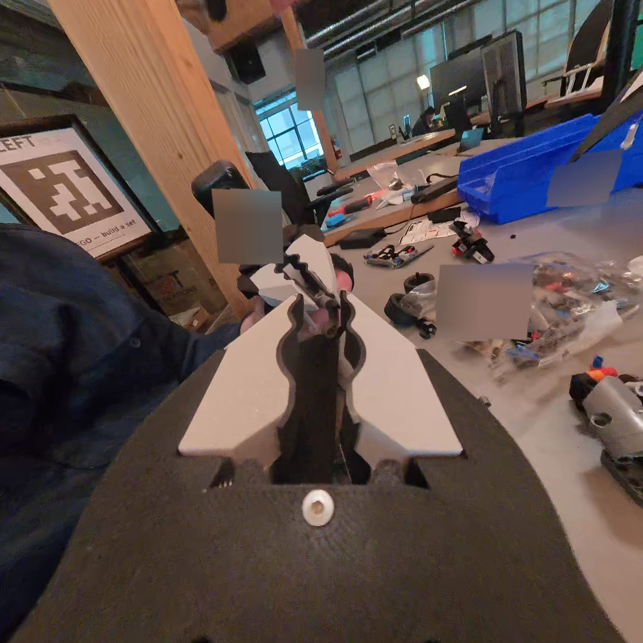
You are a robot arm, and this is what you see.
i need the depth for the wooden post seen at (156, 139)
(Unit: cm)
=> 60.1 cm.
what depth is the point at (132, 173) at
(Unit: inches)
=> I'd say 103.5 in.
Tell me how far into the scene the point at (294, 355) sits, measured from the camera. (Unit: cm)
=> Roughly 34.1 cm.
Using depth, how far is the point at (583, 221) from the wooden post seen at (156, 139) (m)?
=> Somewhere around 0.831 m.
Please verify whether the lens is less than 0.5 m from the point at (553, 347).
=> yes
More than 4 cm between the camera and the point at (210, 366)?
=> yes
